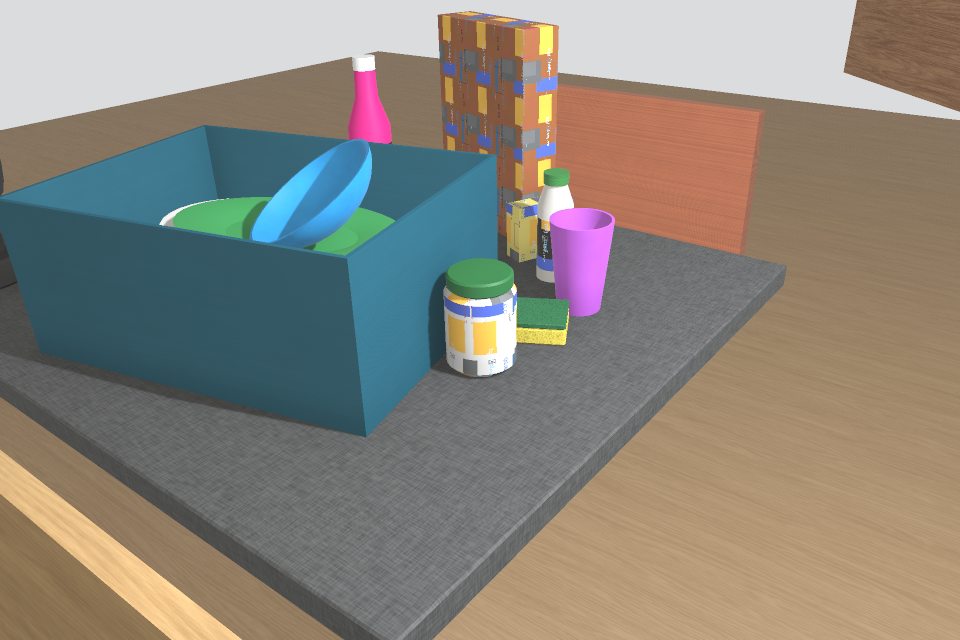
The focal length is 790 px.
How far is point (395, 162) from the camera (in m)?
0.907
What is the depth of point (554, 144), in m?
1.037
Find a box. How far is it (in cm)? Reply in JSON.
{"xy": [501, 97], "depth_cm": 101.8}
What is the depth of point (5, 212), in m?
0.761
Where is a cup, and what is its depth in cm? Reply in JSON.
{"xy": [581, 256], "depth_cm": 84.5}
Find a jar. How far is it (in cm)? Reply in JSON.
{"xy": [480, 317], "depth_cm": 74.1}
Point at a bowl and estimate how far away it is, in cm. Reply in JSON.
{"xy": [315, 196], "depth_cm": 82.3}
